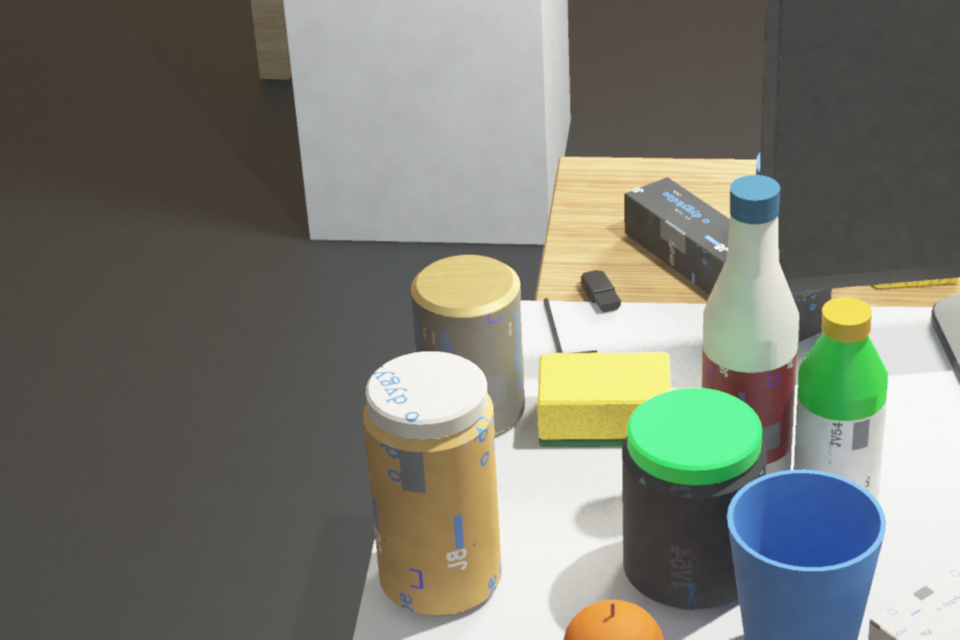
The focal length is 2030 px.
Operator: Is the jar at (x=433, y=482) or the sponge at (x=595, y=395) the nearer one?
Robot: The jar
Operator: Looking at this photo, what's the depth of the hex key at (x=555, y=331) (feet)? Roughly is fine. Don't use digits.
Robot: Five feet
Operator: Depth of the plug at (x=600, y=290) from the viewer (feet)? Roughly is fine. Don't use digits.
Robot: Five feet
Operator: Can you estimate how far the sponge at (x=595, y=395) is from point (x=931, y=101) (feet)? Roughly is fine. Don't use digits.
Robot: One foot
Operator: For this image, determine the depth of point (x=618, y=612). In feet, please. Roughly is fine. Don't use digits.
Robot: Four feet
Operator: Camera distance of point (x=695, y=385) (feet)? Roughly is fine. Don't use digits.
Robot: Five feet
